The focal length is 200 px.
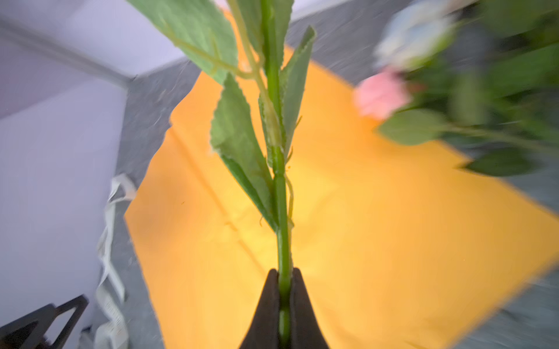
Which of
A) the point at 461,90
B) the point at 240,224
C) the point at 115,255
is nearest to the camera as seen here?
the point at 461,90

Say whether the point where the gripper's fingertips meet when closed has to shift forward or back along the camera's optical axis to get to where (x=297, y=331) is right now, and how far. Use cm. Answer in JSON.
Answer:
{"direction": "back", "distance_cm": 3.5}

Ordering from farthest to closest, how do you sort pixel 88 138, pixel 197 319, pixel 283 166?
pixel 88 138
pixel 197 319
pixel 283 166

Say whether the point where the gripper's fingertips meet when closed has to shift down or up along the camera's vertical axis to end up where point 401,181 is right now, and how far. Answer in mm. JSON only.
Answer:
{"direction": "up", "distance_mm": 37}

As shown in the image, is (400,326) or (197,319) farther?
(197,319)

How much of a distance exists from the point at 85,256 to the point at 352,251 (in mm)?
763

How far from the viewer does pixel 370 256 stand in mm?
233

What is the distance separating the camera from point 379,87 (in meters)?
0.21

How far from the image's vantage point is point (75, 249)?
1.843 ft

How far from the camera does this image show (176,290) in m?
0.40

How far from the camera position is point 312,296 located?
10.19 inches

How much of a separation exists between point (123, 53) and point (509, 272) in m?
0.82

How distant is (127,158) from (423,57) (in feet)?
2.30

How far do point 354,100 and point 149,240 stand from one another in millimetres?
522

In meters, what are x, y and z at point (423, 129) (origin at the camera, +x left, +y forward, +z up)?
(-0.140, 0.194, 0.036)

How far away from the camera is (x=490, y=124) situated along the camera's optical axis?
190mm

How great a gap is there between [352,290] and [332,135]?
0.18 metres

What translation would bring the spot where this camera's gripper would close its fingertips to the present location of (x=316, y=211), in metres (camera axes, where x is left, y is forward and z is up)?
(-0.049, 0.175, -0.005)

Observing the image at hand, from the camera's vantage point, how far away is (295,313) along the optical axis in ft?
0.22

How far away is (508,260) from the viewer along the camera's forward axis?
17.9 cm

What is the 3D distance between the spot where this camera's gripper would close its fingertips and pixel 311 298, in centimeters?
20.3

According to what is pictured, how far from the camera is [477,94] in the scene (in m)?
0.19

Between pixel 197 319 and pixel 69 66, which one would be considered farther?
pixel 69 66

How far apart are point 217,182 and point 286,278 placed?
319 millimetres

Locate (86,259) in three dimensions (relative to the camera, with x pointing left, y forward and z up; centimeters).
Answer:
(58.1, 58.2, -25.5)

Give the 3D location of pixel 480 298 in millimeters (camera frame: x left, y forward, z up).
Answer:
(-187, 185, -115)

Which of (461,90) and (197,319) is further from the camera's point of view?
(197,319)
